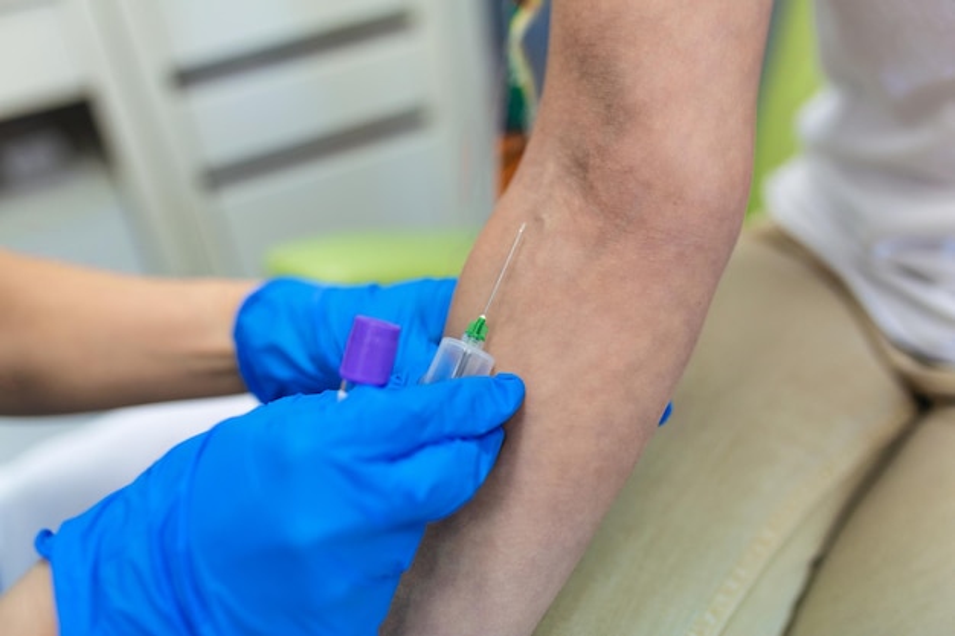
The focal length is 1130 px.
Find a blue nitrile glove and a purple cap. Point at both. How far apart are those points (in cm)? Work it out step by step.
Blue nitrile glove: pixel (322, 328), depth ~ 42.3 cm
Purple cap: pixel (369, 351), depth ~ 33.7 cm
Gap across the image ~ 2.7 cm
Depth gap = 42.3 - 33.7 = 8.6 cm
Total distance = sqrt(gap across the image**2 + depth gap**2) = sqrt(2.7**2 + 8.6**2) = 9.0 cm
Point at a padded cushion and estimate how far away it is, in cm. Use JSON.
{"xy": [372, 256], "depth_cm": 61.2}
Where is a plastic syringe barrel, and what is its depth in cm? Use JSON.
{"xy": [458, 362], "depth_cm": 35.8}
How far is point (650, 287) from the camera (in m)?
0.349
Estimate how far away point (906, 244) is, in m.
0.410
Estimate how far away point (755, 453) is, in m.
0.398
